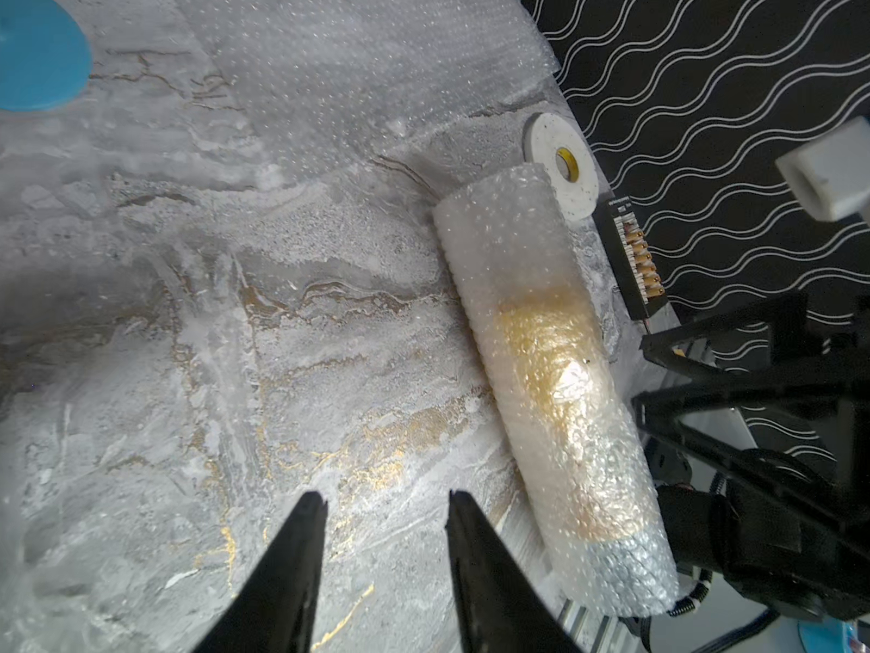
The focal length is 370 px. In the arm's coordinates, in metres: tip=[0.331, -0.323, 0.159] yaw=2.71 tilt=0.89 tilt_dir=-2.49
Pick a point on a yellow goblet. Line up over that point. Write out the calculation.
Yellow goblet: pixel (553, 362)
Where the gripper would land: (266, 467)
Error right in the picture ≈ 0.171 m
Error up in the picture ≈ 0.061 m
Picture right, in the arm's axes = (cos(yaw), sin(yaw)) = (cos(2.71), sin(2.71)) = (-0.908, 0.418)
Picture up, in the arm's axes = (-sin(yaw), cos(yaw)) = (-0.418, -0.908)
Move = error right × picture right + error up × picture up = 0.171 × (-0.908, 0.418) + 0.061 × (-0.418, -0.908) = (-0.181, 0.016) m
Goal = tip + move = (0.331, -0.323) + (-0.181, 0.016) = (0.150, -0.307) m
Length of the move = √((-0.181)² + 0.016²) = 0.182 m
Lined up before moving (within 0.02 m)? 0.182 ≥ 0.02, so no
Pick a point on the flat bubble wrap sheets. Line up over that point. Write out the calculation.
Flat bubble wrap sheets: pixel (355, 74)
Where the gripper would land: (266, 467)
Error right in the picture ≈ 0.044 m
Error up in the picture ≈ 0.288 m
Picture right, in the arm's axes = (cos(yaw), sin(yaw)) = (cos(2.71), sin(2.71)) = (-0.908, 0.418)
Picture up, in the arm's axes = (-sin(yaw), cos(yaw)) = (-0.418, -0.908)
Move = error right × picture right + error up × picture up = 0.044 × (-0.908, 0.418) + 0.288 × (-0.418, -0.908) = (-0.160, -0.243) m
Goal = tip + move = (0.331, -0.323) + (-0.160, -0.243) = (0.171, -0.566) m
Length of the move = √((-0.160)² + (-0.243)²) = 0.291 m
Lined up before moving (within 0.02 m)? 0.291 ≥ 0.02, so no
